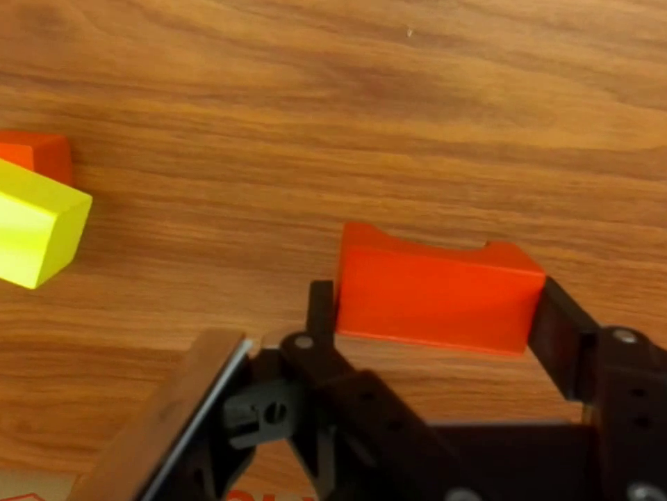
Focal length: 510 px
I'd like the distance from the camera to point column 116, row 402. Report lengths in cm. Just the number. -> 26.0
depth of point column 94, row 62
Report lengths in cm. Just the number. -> 20.7
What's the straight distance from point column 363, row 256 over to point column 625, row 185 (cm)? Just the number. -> 14.3
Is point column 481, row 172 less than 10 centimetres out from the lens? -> No.
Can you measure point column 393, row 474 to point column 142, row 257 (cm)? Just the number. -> 18.9
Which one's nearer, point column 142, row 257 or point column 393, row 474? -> point column 393, row 474
